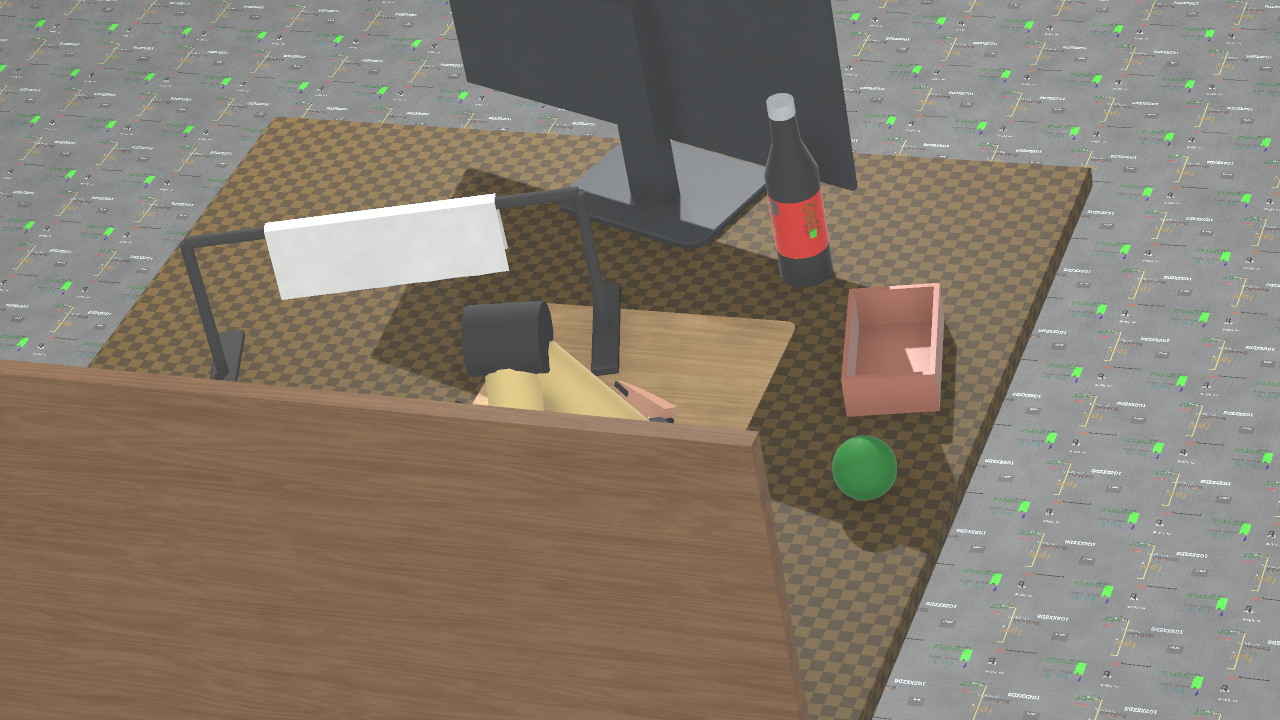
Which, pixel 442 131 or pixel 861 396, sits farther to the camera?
pixel 442 131

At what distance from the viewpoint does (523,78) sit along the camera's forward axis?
12.993 ft

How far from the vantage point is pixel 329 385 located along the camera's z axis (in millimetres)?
3722

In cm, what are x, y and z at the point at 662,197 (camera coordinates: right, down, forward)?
(2.6, -19.0, 388.3)

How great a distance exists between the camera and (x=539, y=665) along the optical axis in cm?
301.7

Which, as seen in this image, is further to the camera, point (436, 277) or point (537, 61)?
point (537, 61)

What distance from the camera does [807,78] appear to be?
3.653 m

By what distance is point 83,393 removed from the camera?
3000mm

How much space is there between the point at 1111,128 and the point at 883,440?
6.670 ft

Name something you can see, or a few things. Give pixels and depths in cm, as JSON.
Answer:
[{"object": "monitor", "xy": [670, 94], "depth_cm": 381.1}, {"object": "bottle", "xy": [795, 200], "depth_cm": 365.7}]

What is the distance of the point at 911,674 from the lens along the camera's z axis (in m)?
4.434

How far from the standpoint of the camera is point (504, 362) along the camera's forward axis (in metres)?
3.093

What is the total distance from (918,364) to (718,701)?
0.718 metres

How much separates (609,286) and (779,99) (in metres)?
0.312

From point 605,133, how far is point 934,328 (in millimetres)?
2146

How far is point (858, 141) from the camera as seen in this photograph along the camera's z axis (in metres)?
5.486

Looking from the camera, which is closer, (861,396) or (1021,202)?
(861,396)

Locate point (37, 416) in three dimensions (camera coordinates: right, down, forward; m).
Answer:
(-0.552, 0.052, 3.040)
